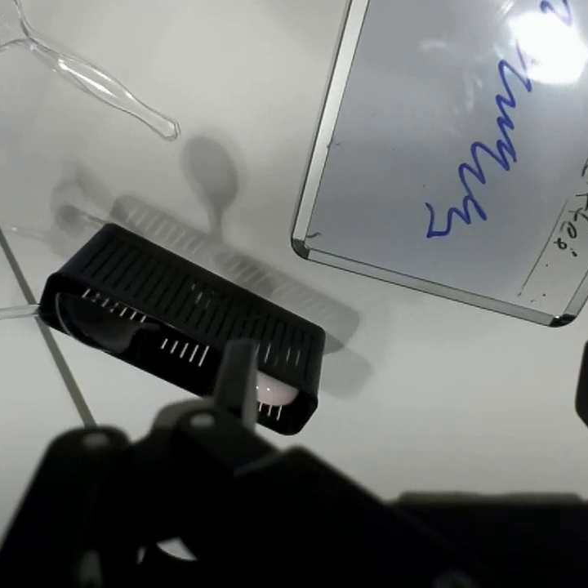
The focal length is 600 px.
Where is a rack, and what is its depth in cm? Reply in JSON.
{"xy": [184, 290], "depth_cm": 57.0}
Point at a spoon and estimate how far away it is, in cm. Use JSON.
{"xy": [102, 323], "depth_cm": 48.0}
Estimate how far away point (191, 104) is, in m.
0.531
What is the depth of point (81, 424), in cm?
77.3
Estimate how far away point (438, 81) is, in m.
0.487
